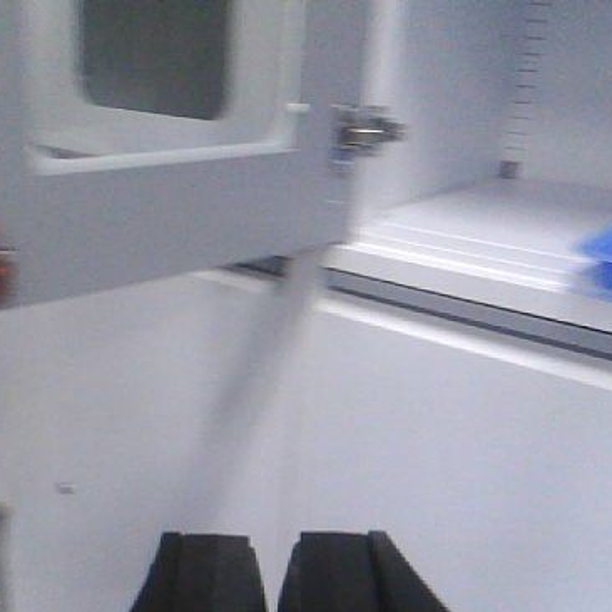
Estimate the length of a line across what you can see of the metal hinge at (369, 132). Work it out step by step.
Real span ≈ 4.4 cm
Endpoints: (369, 154), (370, 107)
Apparent span = sqrt((370 - 369)^2 + (154 - 107)^2) = 47 px
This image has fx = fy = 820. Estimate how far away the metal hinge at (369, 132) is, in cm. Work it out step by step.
Distance = focal length * real span / apparent span = 820 * 4.4 / 47 = 76.8 cm
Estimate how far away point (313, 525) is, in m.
0.890
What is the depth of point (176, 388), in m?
1.013
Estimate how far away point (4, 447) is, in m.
1.314
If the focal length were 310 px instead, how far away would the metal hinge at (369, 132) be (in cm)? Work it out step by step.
Distance = focal length * real span / apparent span = 310 * 4.4 / 47 = 29.0 cm
